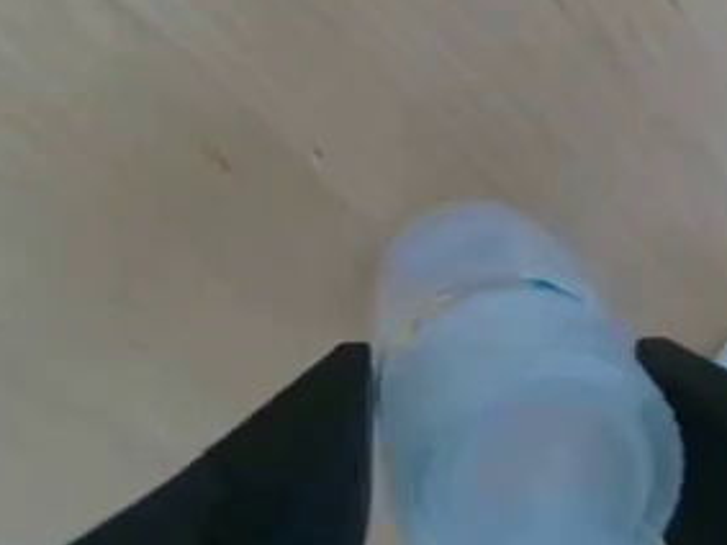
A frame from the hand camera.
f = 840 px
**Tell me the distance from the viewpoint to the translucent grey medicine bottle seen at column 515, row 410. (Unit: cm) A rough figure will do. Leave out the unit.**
8

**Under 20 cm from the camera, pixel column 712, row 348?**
Yes.

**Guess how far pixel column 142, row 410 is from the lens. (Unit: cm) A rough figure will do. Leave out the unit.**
15

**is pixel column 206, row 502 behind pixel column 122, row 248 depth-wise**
No.

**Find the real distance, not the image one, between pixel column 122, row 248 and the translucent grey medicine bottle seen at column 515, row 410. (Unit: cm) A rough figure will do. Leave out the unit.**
8

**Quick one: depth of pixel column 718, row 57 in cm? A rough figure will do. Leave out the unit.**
14

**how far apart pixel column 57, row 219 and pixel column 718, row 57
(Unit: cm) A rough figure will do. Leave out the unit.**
11

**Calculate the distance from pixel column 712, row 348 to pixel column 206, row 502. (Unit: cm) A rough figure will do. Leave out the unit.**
12

